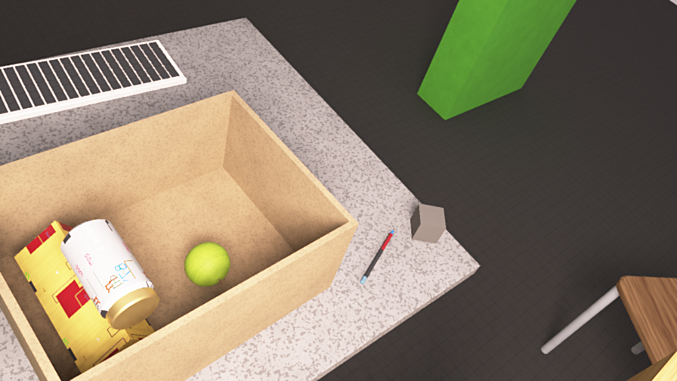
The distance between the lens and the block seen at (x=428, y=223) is 945 mm.
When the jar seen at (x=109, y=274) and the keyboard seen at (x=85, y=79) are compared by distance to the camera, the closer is the jar.
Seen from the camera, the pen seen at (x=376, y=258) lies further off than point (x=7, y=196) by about 224 mm.
